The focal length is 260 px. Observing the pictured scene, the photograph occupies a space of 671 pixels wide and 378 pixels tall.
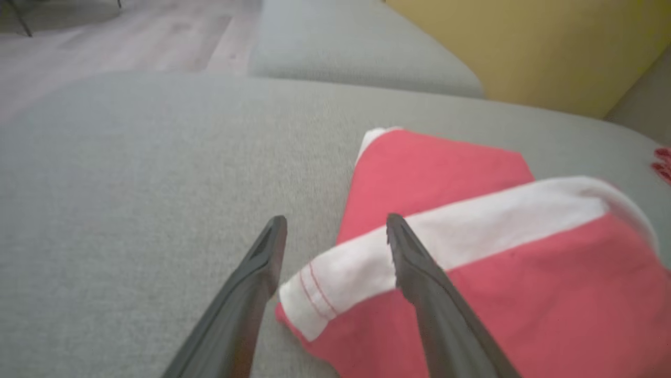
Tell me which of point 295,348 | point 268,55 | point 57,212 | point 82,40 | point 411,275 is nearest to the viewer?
point 411,275

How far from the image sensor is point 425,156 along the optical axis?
17.9 centimetres

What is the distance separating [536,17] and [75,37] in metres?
1.966

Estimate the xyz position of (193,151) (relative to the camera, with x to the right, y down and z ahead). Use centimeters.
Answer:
(-12.2, -4.2, 21.7)

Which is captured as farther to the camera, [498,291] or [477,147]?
[477,147]

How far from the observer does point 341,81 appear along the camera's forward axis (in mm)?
517

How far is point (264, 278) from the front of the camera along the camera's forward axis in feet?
0.259

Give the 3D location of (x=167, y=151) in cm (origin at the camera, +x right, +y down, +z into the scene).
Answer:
(-14.1, -4.0, 21.2)

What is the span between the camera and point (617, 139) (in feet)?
1.313

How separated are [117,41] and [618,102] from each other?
2.023 m

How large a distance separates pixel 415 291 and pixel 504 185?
0.110m

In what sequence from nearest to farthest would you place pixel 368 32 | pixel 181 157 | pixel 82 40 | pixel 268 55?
pixel 181 157, pixel 268 55, pixel 368 32, pixel 82 40

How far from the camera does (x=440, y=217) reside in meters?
0.128

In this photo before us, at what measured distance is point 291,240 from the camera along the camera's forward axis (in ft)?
0.559

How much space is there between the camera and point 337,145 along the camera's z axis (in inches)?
9.68

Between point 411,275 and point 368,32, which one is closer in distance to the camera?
point 411,275

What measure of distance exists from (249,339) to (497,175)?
161 millimetres

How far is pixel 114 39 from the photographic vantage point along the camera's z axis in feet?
4.149

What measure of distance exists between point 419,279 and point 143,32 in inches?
77.38

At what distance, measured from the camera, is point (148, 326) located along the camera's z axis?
0.127 m

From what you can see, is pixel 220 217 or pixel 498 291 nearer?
pixel 498 291

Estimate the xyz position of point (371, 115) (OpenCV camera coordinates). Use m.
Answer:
(0.042, -0.100, 0.302)
